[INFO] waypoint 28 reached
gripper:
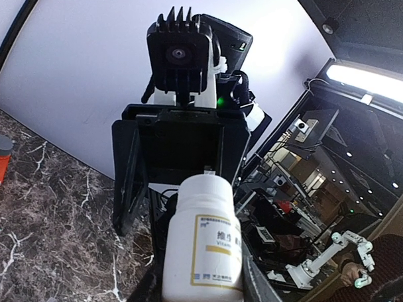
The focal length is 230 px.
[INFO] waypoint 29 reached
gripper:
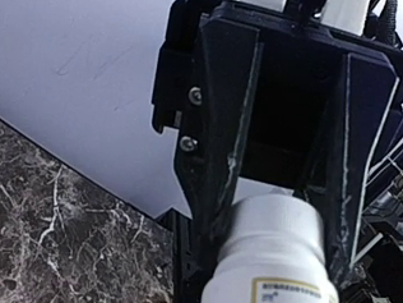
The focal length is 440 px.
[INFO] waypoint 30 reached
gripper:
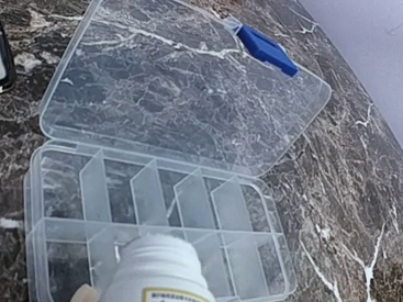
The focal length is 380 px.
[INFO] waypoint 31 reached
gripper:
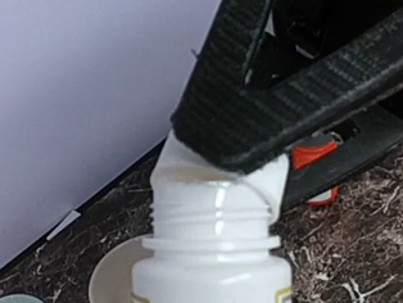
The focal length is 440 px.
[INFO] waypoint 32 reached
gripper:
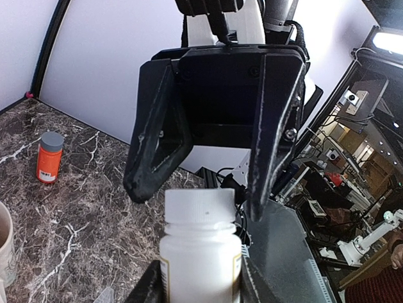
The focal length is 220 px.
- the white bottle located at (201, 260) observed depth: 6.9 centimetres
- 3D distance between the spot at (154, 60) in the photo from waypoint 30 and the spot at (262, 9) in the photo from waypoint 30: 38.0 centimetres
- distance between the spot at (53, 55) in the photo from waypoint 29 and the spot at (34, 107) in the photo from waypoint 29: 10.5 centimetres
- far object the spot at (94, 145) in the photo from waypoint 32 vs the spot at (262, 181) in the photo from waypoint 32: The spot at (94, 145) in the photo from waypoint 32
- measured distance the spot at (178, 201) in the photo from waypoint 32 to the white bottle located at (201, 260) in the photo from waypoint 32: 2.3 centimetres
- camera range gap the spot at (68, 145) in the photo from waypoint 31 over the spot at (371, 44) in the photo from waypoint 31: 51.6 centimetres
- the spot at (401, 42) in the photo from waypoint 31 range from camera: 7.5 centimetres
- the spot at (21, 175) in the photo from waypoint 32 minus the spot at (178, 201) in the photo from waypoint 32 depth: 29.7 centimetres
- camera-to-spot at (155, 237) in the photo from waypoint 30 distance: 10.7 centimetres
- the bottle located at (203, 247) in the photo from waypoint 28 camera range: 8.0 centimetres
